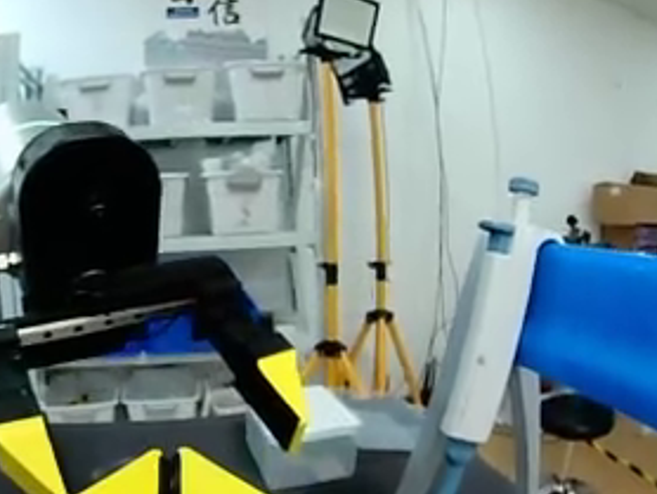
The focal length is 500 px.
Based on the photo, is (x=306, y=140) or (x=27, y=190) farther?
(x=306, y=140)

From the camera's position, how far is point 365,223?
249.9 centimetres

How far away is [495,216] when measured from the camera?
2773 millimetres

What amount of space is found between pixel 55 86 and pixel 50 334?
2.26m

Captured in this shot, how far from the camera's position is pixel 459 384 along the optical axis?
263 millimetres

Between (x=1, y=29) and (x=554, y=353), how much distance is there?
2.62 meters

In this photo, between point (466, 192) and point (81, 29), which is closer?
point (81, 29)

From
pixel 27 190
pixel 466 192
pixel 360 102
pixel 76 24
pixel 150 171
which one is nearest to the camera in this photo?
pixel 27 190

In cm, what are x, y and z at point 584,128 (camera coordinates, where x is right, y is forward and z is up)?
(180.2, 302.0, 78.7)

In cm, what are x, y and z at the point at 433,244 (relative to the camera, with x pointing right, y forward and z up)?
(56.5, 262.5, 1.7)

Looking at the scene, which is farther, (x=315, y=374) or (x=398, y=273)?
(x=398, y=273)

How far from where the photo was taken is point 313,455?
0.49 metres

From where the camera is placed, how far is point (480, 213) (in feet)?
8.98

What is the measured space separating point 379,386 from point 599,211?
1957 millimetres

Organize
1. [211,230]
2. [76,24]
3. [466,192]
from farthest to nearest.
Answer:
[466,192]
[76,24]
[211,230]

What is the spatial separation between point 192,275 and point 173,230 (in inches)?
62.78

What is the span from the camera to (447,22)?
264.5cm

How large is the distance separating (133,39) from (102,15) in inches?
8.18

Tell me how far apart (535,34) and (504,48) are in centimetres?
34.1

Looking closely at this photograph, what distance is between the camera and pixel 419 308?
8.602 feet

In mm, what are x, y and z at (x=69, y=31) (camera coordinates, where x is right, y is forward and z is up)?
(-1174, 2023, 1080)

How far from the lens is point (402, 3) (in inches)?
100.57

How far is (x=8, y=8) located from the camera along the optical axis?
1.91m
